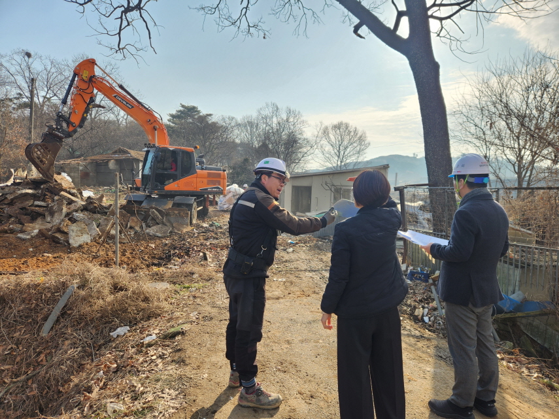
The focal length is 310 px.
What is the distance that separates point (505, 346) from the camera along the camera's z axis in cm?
404

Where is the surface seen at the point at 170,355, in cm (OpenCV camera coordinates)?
(-118, 159, 338)

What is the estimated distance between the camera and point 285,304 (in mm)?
4906

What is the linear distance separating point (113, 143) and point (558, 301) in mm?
42310

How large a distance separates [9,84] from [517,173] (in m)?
36.0

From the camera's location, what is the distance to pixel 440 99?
6551 mm

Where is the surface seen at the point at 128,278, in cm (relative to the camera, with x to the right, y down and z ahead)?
(-238, 109, 493)

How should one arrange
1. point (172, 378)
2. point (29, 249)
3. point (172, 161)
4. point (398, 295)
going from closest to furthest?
point (398, 295) → point (172, 378) → point (29, 249) → point (172, 161)

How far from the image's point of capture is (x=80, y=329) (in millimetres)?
4199

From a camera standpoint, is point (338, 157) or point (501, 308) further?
point (338, 157)

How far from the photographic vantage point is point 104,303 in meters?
4.34

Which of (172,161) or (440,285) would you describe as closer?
(440,285)

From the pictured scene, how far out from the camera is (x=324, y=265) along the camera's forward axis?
7.82 m

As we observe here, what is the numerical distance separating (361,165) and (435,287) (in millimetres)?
44571

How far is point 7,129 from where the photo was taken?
1744 centimetres

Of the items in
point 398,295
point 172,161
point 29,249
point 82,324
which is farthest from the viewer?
point 172,161

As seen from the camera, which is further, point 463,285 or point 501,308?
point 501,308

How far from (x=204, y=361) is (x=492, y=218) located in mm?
2918

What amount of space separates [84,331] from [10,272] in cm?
276

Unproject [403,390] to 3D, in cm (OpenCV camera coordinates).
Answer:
(81, 119, 204)

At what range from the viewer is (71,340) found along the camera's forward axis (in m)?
4.05

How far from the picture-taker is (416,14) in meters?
6.69

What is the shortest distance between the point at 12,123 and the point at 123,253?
60.9 feet
